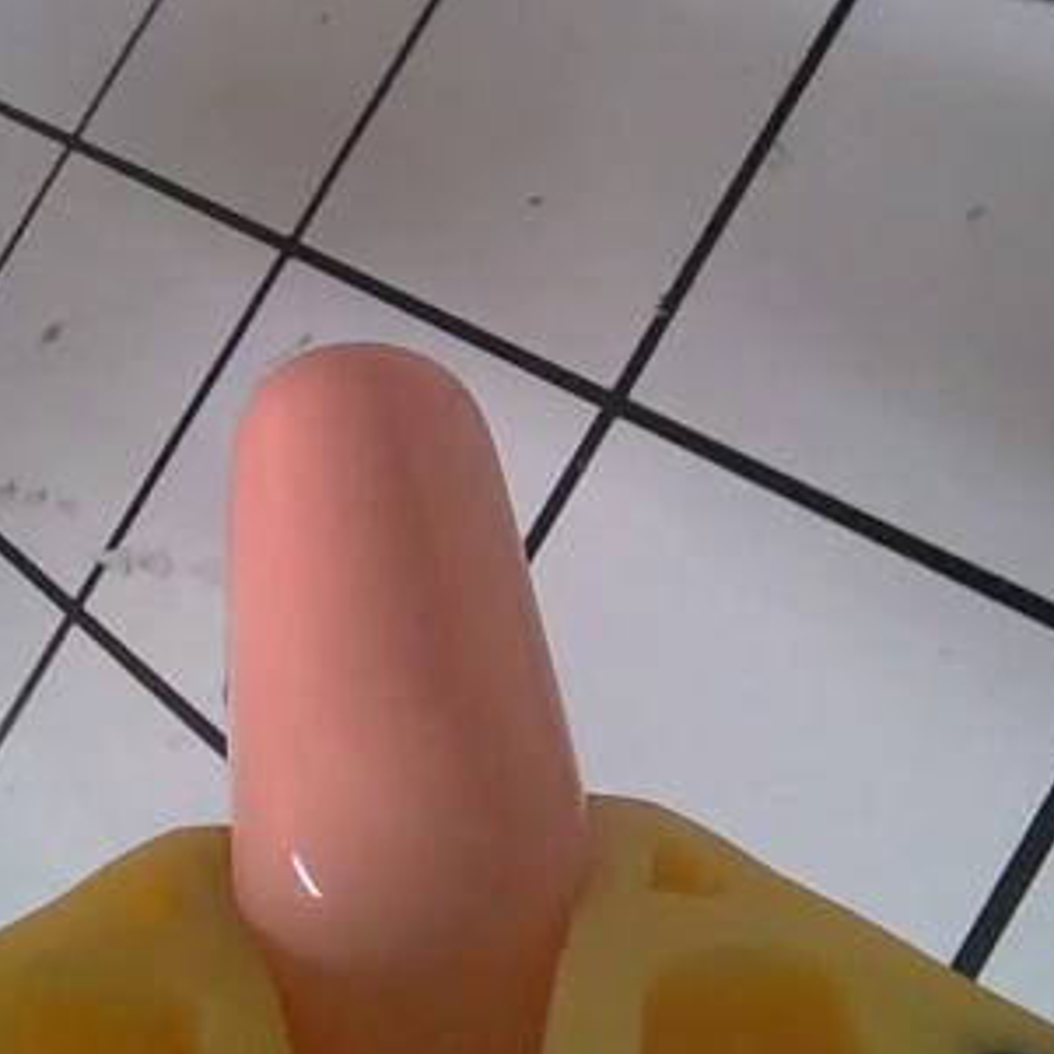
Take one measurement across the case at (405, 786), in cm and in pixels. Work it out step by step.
True span ~ 2.1 cm
Opposite edges: (232, 786), (583, 786)
Apparent span = 583 - 232 = 351 px
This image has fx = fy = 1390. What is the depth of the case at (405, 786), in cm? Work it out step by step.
Distance = focal length * true span / apparent span = 1390 * 2.1 / 351 = 8.3 cm
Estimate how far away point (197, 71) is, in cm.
37.4
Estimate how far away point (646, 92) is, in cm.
28.6
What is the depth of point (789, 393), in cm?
24.5
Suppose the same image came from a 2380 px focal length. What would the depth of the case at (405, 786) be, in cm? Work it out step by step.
Distance = focal length * true span / apparent span = 2380 * 2.1 / 351 = 14.2 cm
